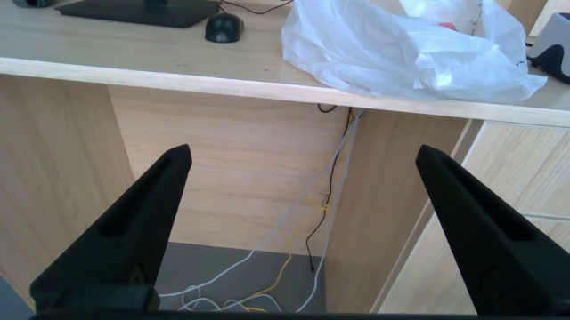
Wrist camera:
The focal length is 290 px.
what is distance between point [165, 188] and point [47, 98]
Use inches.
31.6 inches
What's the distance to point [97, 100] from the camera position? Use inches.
33.5 inches
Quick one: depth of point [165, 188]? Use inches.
4.0 inches
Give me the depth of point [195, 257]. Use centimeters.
121.8 centimeters
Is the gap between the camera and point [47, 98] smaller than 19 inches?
no
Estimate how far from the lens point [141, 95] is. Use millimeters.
896 millimeters
